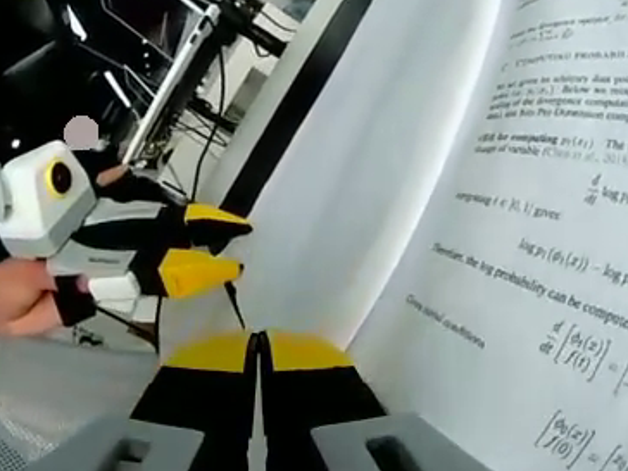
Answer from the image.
The surface at (x=113, y=11) sits 57 cm from the camera.
Between the surface at (x=352, y=309) and the surface at (x=154, y=288), the nearer to the camera turns out to be the surface at (x=352, y=309).
The surface at (x=209, y=25) and the surface at (x=113, y=11) sit about 36 cm from each other.
The distance from the camera to the surface at (x=225, y=256) is 27 cm.
The range from the camera to the surface at (x=200, y=311) is 26 cm.
The actual distance between the surface at (x=225, y=256) and the surface at (x=19, y=371) is close to 21 cm.
The range from the camera to the surface at (x=209, y=25) is 42 cm.
